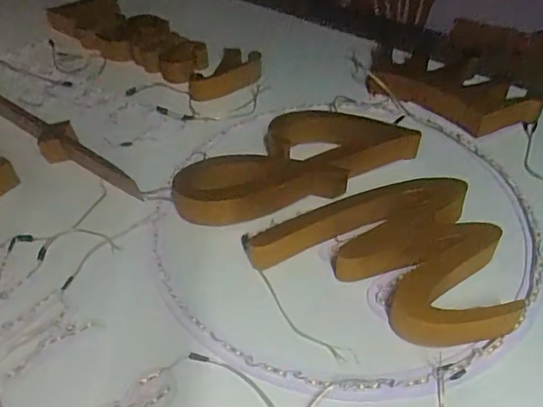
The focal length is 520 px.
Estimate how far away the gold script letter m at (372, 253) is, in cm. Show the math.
Endpoints: (242, 239), (500, 239)
Actual span ≈ 29.5 cm
Span in pixels = 500 - 242 = 258 px
Distance from the camera = focal length * actual span / span in pixels = 520 * 29.5 / 258 = 59.5 cm
